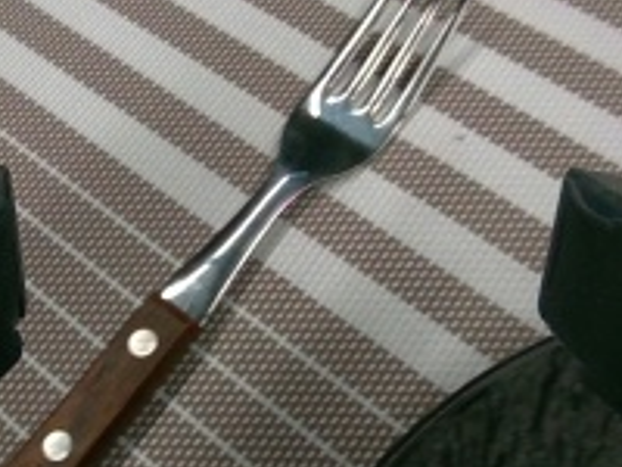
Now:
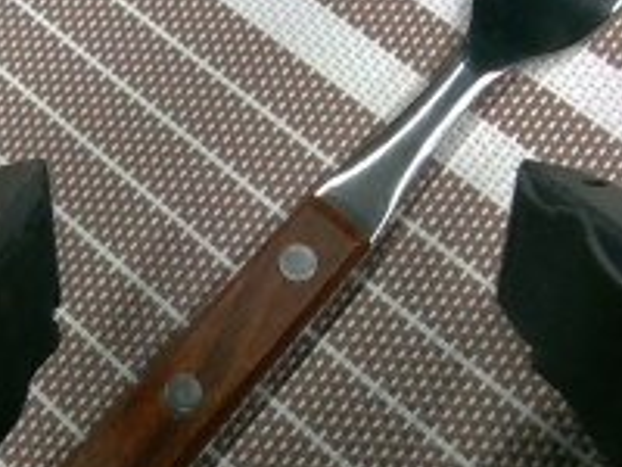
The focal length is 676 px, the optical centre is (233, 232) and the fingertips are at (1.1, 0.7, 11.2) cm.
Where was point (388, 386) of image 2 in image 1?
[222, 435]
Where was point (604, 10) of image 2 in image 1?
[381, 139]
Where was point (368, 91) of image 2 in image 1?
[207, 210]
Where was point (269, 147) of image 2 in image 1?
[133, 256]
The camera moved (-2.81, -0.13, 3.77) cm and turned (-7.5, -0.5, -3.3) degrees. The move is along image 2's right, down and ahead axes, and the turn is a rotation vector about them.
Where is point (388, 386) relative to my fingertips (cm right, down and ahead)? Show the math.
Same point in image 1: (222, 435)
Lens distortion: small
Corrected for the turn = (222, 435) rotated by (7.5, 0.5, 3.3) degrees = (219, 341)
Disparity in x = 219 - 388 = -169 px
Pixels from centre = 219 - 233 = -14 px
Depth = (focal length * move right - pixels from centre * move ahead) / disparity = (676 * (-2.81) - (-14) * 3.77) / (-169) = (-1899.56 - (-52.78)) / (-169) = -1846.78 / (-169) = 10.9 cm
Right of the camera = (x - centre x) * depth / focal length = (388 - 233) * 10.9 / 676 = 2.5 cm
Down from the camera = (y - centre y) * depth / focal length = (386 - 232) * 10.9 / 676 = 2.5 cm
From the fingertips = (right, down, depth) - fingertips = (2.5, 2.5, 10.9) - (1.1, 0.7, 11.2) = (1.4, 1.8, -0.3) cm
Between the fingers? maybe
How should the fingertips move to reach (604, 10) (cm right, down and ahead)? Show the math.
Same point in image 1: (381, 139)
Lens distortion: small
Corrected for the turn = (381, 139) rotated by (7.5, 0.5, 3.3) degrees = (399, 56)
Disparity in x = 399 - 604 = -205 px
Pixels from centre = 399 - 233 = 166 px
Depth = (focal length * move right - pixels from centre * move ahead) / disparity = (676 * (-2.81) - 166 * 3.77) / (-205) = (-1899.56 - 625.82) / (-205) = -2525.38 / (-205) = 12.3 cm
Right of the camera = (x - centre x) * depth / focal length = (604 - 233) * 12.3 / 676 = 6.8 cm
Down from the camera = (y - centre y) * depth / focal length = (10 - 232) * 12.3 / 676 = -4.0 cm
From the fingertips = (right, down, depth) - fingertips = (6.8, -4.0, 12.3) - (1.1, 0.7, 11.2) = (5.7, -4.7, 1.1) cm
Between the fingers? no
